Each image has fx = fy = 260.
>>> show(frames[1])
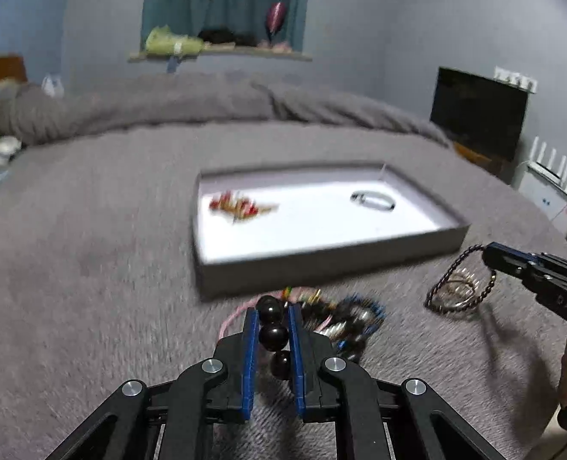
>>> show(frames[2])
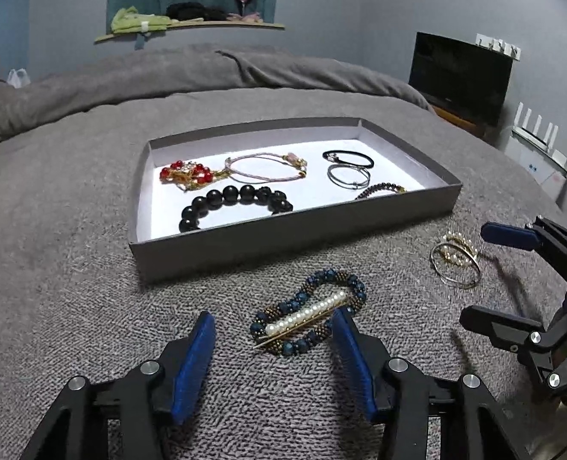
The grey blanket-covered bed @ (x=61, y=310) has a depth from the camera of 11.9 cm.
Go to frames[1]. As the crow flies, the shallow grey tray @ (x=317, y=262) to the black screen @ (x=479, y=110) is 168.5 cm.
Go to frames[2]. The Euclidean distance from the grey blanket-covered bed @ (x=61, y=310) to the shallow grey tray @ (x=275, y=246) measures 15.2 cm.
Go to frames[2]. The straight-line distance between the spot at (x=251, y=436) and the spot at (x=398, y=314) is 10.5 cm.
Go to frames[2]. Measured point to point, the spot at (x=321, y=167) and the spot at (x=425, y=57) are 170.7 cm apart.
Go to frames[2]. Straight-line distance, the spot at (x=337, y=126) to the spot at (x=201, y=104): 33.2 cm.
